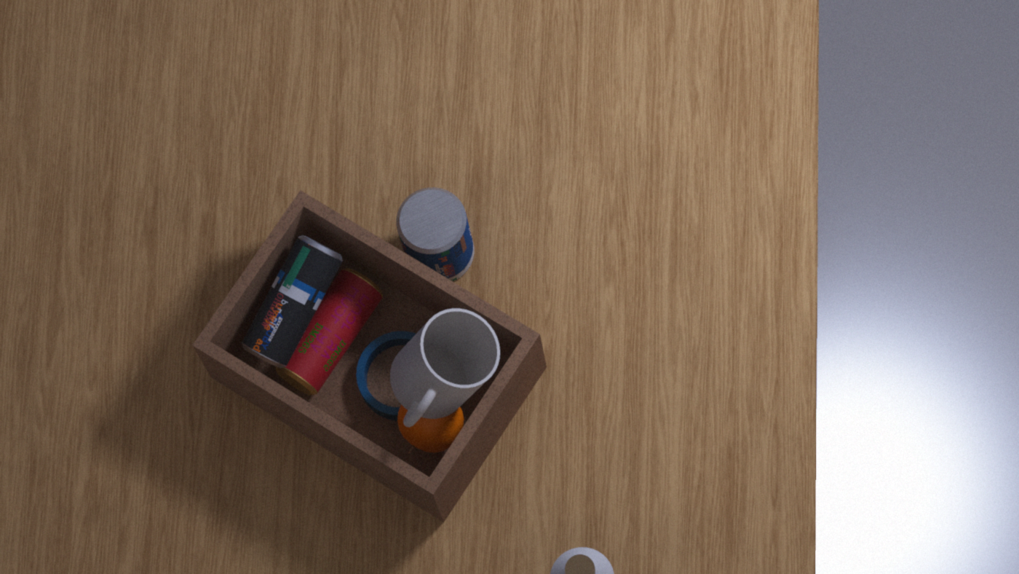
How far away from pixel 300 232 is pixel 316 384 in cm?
16.3

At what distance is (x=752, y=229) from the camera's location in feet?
10.915

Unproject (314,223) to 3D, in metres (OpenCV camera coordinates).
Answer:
(-0.206, -0.068, 3.281)

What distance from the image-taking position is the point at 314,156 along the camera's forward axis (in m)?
3.388

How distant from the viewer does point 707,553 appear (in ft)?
10.568

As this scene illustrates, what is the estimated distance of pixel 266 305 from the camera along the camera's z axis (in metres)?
3.232

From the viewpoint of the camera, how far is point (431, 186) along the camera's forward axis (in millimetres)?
3368

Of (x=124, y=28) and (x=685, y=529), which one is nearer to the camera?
(x=685, y=529)

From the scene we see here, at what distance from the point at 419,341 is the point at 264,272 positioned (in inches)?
8.91

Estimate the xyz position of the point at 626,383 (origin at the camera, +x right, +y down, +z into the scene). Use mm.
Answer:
(124, 102, 3284)

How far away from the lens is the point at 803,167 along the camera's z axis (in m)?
3.345

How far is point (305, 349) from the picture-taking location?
3.262m

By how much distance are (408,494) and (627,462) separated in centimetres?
23.3

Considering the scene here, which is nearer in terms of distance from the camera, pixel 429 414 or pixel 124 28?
pixel 429 414

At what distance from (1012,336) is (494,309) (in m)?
0.972

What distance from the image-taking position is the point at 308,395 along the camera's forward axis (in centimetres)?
330.1

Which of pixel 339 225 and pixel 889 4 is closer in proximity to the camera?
pixel 339 225

